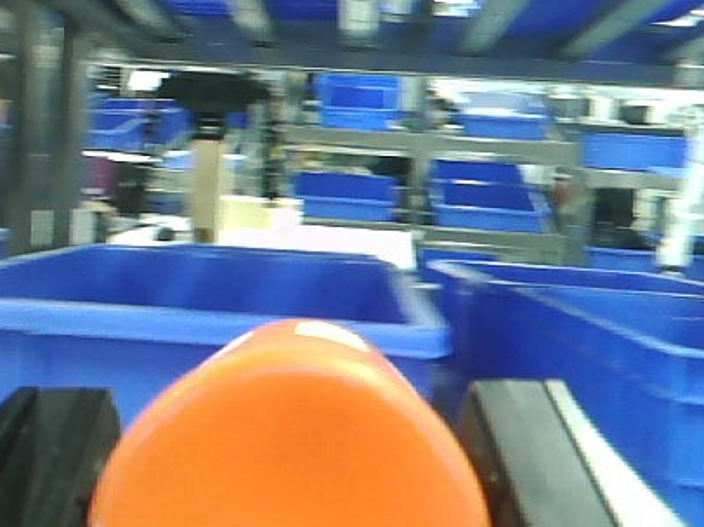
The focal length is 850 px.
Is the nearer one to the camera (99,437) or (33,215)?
(99,437)

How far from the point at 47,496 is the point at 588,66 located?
4.021 ft

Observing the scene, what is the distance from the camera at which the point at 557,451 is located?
101 millimetres

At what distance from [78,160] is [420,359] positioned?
72.4cm

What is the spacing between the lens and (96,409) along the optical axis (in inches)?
4.34

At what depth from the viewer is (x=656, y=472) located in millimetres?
561

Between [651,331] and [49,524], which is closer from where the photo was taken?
[49,524]

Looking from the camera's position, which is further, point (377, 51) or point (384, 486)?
point (377, 51)

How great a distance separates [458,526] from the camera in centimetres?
9.3

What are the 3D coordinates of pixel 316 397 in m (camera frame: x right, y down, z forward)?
(-0.004, 0.014, 0.091)

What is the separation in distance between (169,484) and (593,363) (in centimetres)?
58.7

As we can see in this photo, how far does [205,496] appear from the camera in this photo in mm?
93

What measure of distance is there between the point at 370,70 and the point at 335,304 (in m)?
0.401

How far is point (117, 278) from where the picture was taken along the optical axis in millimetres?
908

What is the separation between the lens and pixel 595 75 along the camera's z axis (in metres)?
1.231

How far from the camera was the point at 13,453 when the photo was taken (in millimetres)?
99

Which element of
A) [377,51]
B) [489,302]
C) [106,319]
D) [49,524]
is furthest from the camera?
[377,51]

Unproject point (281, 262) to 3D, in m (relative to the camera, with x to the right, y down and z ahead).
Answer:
(-0.078, 0.000, 0.934)

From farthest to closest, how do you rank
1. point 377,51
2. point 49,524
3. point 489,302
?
1. point 377,51
2. point 489,302
3. point 49,524

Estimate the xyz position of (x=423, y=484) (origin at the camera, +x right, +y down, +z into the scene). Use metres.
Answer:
(0.007, 0.023, 0.093)

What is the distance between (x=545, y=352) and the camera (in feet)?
2.619

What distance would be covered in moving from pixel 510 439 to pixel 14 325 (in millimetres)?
445

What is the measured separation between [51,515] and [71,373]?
0.435 meters
